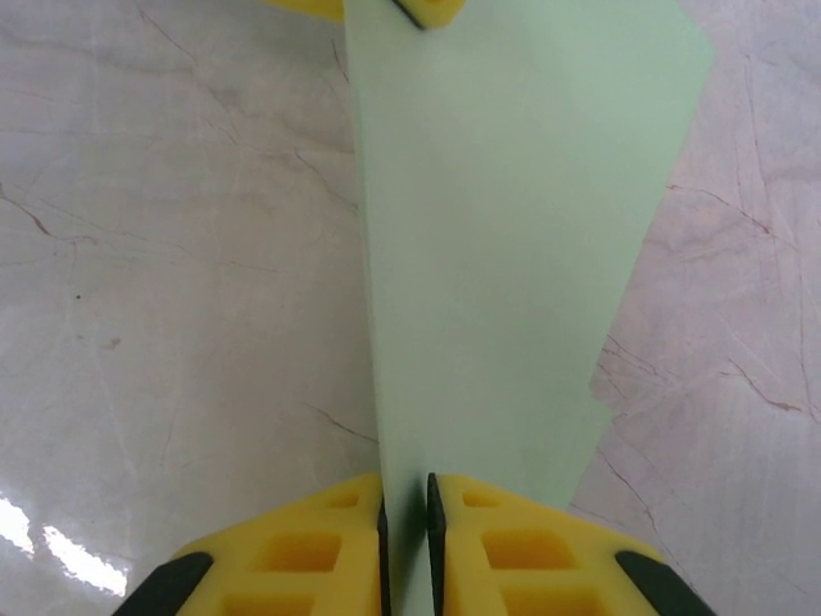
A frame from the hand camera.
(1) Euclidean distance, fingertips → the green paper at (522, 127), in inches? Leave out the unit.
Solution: 3.9
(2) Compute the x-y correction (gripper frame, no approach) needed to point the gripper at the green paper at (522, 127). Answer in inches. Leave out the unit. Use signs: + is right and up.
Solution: [1.2, 2.2]
